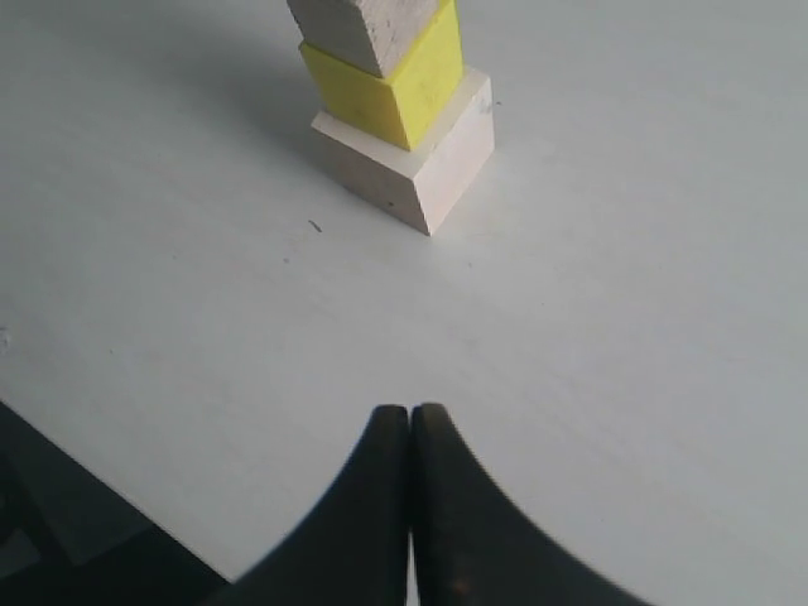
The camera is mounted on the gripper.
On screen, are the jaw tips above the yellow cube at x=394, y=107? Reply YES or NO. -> NO.
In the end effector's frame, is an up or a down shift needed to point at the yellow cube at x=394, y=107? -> It's up in the gripper's frame.
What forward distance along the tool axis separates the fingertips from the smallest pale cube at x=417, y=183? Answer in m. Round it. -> 0.26 metres ahead.
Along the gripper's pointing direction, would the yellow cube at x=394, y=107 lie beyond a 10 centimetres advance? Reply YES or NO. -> YES.
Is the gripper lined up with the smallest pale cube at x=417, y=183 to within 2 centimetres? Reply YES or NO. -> YES.
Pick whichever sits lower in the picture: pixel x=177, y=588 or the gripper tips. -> In the picture, pixel x=177, y=588 appears lower than the gripper tips.
